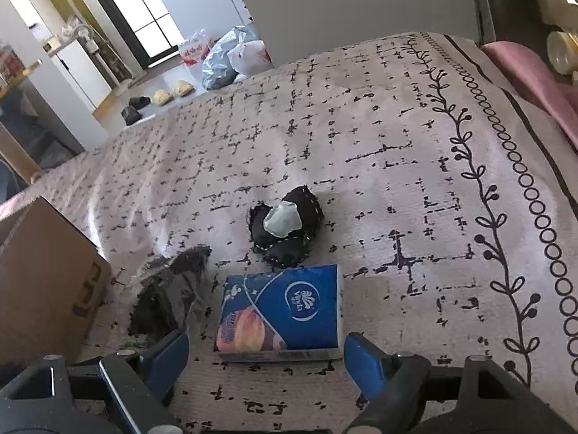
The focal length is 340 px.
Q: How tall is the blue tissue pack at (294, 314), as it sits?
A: 1.9 centimeters
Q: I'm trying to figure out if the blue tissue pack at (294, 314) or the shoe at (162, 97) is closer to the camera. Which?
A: The blue tissue pack
